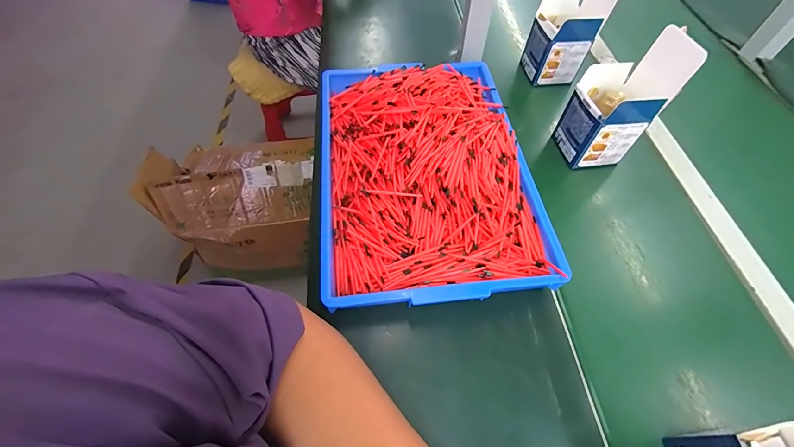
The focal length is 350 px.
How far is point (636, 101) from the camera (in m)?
0.46
